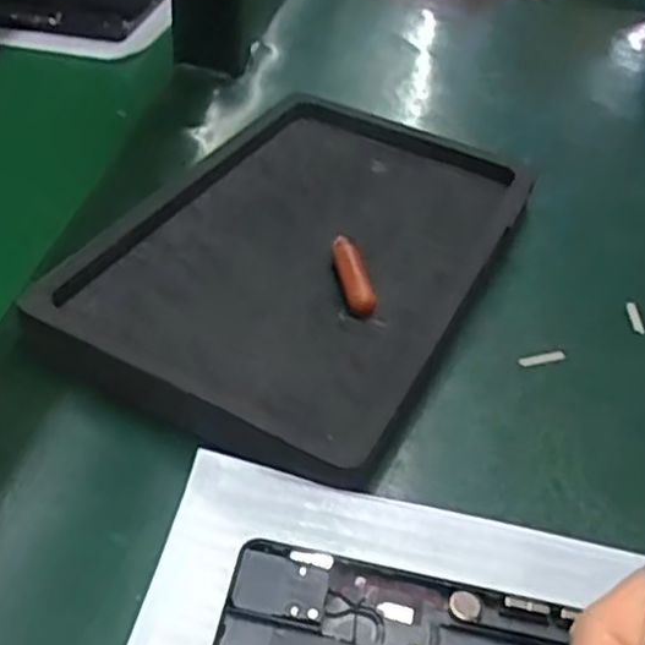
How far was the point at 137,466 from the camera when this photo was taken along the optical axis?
0.294m

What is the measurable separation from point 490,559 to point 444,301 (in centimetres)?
12.7

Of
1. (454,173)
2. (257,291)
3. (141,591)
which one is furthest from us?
(454,173)

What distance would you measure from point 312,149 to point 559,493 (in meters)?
0.242

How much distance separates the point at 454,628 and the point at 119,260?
211mm

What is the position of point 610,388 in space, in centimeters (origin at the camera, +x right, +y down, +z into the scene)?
(12.4, 2.9, 35.3)

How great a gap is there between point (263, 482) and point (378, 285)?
4.80 inches

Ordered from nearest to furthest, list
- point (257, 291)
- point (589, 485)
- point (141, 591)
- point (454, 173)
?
point (141, 591)
point (589, 485)
point (257, 291)
point (454, 173)

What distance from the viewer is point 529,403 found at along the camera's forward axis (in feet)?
1.126

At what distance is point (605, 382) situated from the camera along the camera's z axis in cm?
35.6

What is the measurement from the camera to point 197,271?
1.201 ft

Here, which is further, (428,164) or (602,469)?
(428,164)

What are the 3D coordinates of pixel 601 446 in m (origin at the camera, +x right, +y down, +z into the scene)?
(0.112, 0.049, 0.327)

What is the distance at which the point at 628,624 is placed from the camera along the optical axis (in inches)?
8.14

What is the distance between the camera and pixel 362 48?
57.3cm

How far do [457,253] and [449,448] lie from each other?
11.0 centimetres

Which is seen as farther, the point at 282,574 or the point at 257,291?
the point at 257,291

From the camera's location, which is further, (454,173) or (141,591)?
(454,173)

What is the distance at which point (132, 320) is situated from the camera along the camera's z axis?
33.4 cm

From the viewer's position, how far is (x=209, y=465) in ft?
0.943

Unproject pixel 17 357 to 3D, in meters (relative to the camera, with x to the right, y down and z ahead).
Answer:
(-0.124, 0.014, 0.320)

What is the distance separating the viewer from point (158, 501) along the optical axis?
284 millimetres

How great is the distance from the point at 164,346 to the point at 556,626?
17.5 cm
